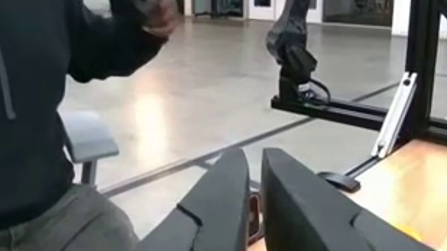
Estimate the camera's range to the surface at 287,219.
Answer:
about 8.0 cm
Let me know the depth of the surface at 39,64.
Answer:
about 59.5 cm
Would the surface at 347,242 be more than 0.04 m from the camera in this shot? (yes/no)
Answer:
yes
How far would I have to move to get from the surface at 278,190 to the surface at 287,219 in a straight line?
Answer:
about 0.6 cm
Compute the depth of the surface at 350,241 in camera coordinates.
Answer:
about 6.4 cm
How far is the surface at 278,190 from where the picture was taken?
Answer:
about 8.5 cm
